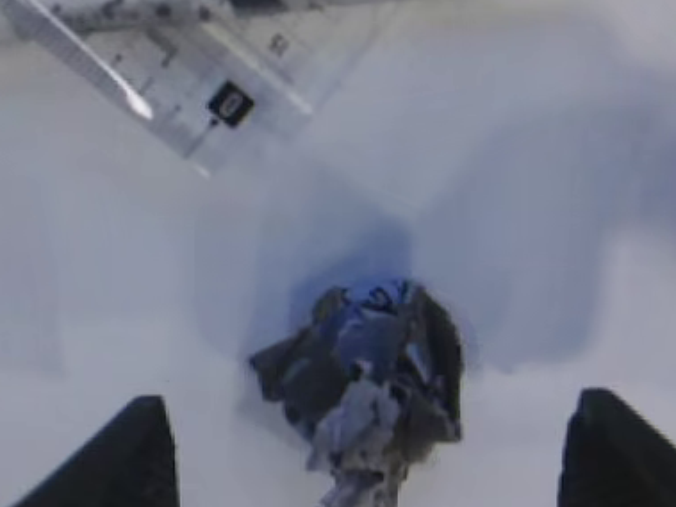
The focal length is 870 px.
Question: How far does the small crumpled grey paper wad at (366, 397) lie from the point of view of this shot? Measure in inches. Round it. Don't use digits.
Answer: five inches

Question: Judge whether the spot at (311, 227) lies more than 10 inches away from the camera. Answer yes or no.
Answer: no

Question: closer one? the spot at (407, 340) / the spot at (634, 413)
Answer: the spot at (634, 413)

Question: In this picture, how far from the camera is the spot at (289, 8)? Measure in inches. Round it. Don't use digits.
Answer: five inches

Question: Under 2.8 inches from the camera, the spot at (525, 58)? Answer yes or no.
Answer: no

